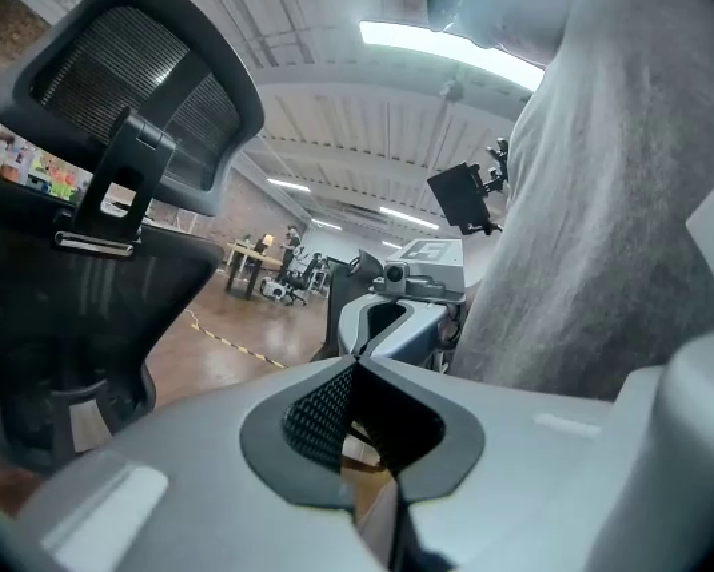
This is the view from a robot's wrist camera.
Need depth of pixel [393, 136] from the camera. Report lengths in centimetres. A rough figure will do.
235cm
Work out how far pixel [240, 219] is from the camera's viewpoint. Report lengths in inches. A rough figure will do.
187in
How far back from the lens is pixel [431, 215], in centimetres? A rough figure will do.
432cm
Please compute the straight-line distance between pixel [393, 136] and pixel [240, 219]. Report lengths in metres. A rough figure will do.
4.36m
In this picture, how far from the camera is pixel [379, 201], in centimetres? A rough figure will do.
452cm
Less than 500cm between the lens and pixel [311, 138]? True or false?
true
